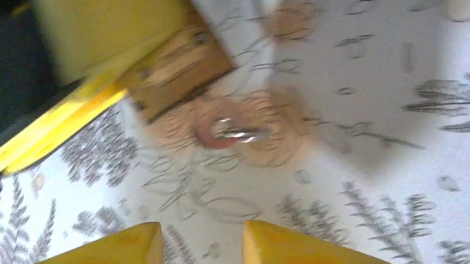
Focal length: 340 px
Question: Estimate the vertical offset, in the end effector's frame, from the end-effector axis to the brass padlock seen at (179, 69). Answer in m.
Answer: up: 0.045 meters

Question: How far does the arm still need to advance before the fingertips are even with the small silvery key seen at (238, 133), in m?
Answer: 0.036 meters

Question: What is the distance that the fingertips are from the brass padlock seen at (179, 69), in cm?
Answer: 4.7 centimeters

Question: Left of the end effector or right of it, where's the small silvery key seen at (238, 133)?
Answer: right

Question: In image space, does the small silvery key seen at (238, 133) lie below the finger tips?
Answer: no

